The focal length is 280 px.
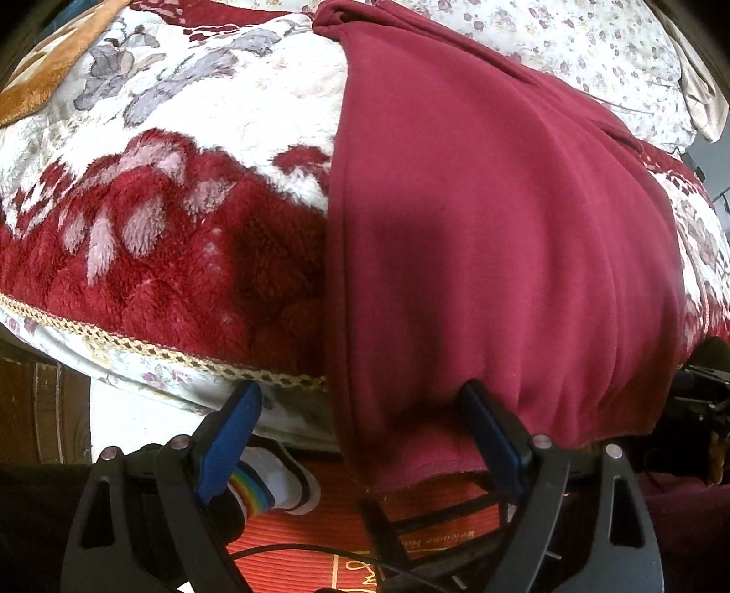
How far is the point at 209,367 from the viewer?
10.0 cm

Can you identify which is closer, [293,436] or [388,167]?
[388,167]

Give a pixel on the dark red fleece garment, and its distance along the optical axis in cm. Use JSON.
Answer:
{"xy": [493, 237], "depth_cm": 9.9}

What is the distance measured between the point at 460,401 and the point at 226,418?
0.086m

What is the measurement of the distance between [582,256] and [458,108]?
0.097m

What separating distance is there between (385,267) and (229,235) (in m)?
0.056

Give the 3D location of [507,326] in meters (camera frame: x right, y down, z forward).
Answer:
(0.057, 0.008, 0.099)

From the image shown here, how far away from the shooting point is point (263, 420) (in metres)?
0.125

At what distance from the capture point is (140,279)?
8.3 cm

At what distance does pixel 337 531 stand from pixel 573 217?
1.855ft

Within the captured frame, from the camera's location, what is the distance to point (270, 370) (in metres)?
0.102

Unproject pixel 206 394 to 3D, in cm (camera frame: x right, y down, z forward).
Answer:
(-7.1, 4.1, 11.1)

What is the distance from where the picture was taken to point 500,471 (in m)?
0.067

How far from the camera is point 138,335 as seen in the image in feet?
0.301

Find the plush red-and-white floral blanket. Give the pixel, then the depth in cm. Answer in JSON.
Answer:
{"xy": [173, 192], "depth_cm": 8.5}

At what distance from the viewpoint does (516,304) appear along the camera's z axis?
0.327 ft

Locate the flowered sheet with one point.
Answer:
(593, 41)

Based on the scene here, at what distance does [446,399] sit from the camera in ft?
0.326

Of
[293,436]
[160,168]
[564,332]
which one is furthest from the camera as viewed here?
[293,436]

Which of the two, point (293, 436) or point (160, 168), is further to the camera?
point (293, 436)
